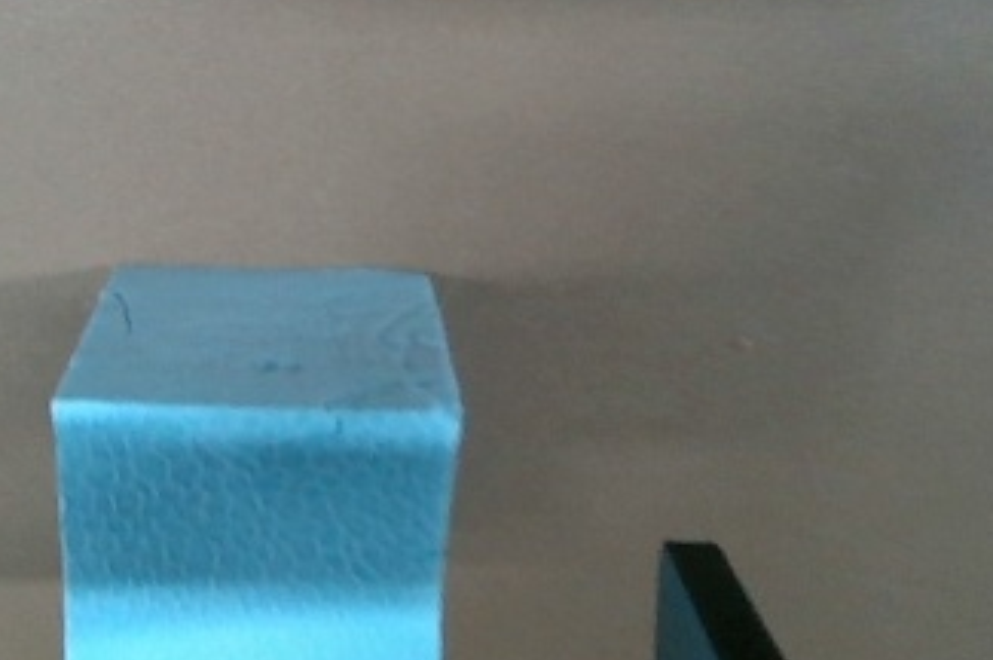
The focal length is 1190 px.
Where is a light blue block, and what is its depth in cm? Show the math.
Pixel: (258, 551)
Opposite edges: (59, 513), (450, 513)
Span in pixels = 450 - 59 = 391 px
True span ≈ 5.6 cm
Depth = focal length · true span / span in pixels = 1190 · 5.6 / 391 = 17.0 cm
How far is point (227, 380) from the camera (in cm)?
17.4
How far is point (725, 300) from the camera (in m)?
0.23
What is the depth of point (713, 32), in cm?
22.0
